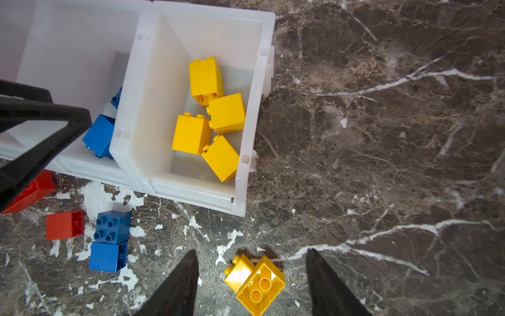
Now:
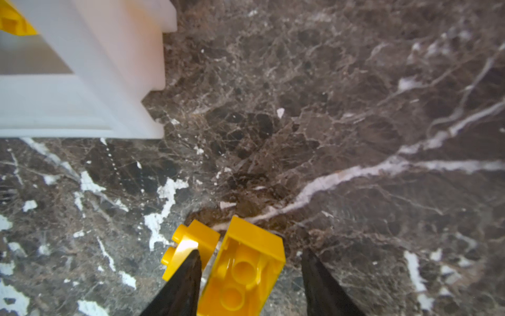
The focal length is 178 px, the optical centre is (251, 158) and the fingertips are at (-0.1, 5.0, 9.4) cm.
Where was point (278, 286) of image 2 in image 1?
[279, 301]
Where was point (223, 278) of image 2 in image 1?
[254, 285]
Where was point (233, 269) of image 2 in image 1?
[260, 281]
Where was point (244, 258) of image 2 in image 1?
[266, 277]
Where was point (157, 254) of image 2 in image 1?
[219, 268]
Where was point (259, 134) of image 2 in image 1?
[282, 218]
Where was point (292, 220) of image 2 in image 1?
[291, 265]
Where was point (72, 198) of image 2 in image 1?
[182, 228]
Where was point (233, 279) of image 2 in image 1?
[259, 286]
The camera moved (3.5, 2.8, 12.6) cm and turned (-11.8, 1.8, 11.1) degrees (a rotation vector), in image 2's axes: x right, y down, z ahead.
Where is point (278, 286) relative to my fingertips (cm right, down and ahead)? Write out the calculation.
Same point in image 1: (279, 301)
Lens distortion: small, but non-square pixels can throw off triangulation
Estimated depth ~ 11.4 cm
Right of the camera ~ 1.7 cm
Down from the camera ~ 7.7 cm
Offset = (right, down, depth) - fingertips = (1.7, 7.7, 11.4) - (-0.1, 5.0, 9.4) = (1.8, 2.7, 2.0) cm
Between the fingers? no
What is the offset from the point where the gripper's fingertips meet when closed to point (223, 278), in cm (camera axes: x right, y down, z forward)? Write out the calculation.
Same point in image 1: (254, 285)
Lens distortion: small
With the camera's turn undone = (254, 285) rotated by (11.8, -1.8, -11.1) degrees = (267, 234)
Shift in x = 267 - 223 = 44 px
Pixels from centre = 267 - 251 = 16 px
Depth = (focal length * move right - pixels from centre * move ahead) / shift = (178 * 3.5 - 16 * 12.6) / 44 = (623 - 201.6) / 44 = 421.4 / 44 = 9.6 cm
Right of the camera ~ -1.5 cm
Down from the camera ~ 6.1 cm
Offset = (right, down, depth) - fingertips = (-1.5, 6.1, 9.6) - (-0.1, 5.0, 9.4) = (-1.4, 1.1, 0.2) cm
Between the fingers? yes
